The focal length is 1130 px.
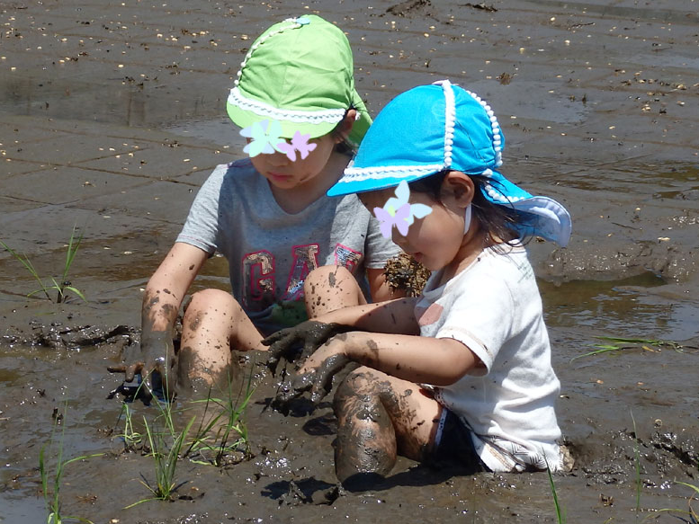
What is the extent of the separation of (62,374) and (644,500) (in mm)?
1909

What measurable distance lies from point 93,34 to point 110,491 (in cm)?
834

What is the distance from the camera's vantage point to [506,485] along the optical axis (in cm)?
277

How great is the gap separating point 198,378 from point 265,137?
73 centimetres

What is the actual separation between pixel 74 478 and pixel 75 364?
98 centimetres

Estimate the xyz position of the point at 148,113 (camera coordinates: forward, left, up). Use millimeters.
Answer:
(7836, 1388, 1027)

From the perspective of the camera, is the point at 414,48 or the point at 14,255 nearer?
the point at 14,255

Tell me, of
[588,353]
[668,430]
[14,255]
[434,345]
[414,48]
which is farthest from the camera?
[414,48]

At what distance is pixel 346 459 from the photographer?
2.77 meters

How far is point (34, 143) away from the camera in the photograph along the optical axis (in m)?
6.98

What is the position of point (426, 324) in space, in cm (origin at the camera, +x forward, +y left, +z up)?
(286, -20, -16)

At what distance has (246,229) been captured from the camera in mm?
3582

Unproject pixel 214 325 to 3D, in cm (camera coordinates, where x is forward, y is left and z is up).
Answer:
(335, 40, -19)

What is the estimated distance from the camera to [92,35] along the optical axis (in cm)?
1043

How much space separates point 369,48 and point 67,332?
6340mm

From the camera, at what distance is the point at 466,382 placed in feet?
9.27

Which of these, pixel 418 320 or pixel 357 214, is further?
pixel 357 214

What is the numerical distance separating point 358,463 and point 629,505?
0.66 metres

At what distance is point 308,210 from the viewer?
11.7 ft

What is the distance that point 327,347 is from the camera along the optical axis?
2621mm

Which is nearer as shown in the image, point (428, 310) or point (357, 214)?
point (428, 310)

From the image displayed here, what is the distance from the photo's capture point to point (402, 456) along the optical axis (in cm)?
295

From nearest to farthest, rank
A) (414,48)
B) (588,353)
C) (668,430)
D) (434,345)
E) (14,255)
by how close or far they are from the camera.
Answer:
(434,345), (668,430), (588,353), (14,255), (414,48)
